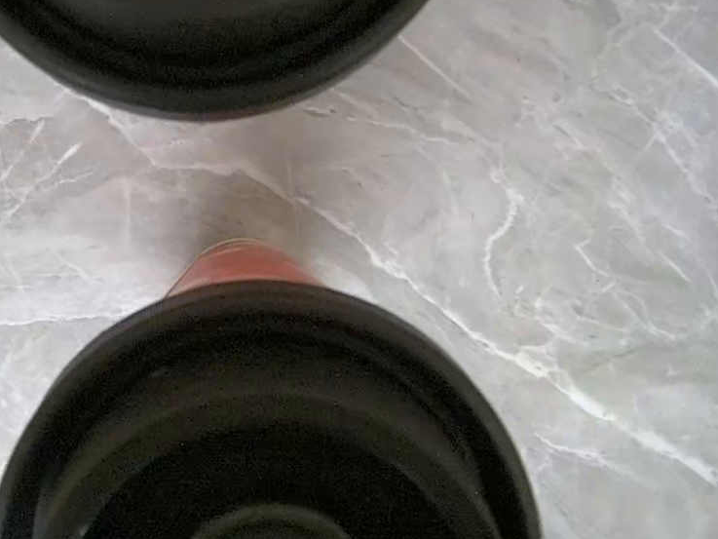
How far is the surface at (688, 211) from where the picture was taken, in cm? 30.3
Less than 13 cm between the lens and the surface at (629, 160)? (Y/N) N
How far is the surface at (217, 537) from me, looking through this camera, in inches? 3.6
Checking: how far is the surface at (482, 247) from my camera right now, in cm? 28.8
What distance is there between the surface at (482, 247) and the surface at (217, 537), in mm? 213
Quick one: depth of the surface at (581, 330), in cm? 30.2
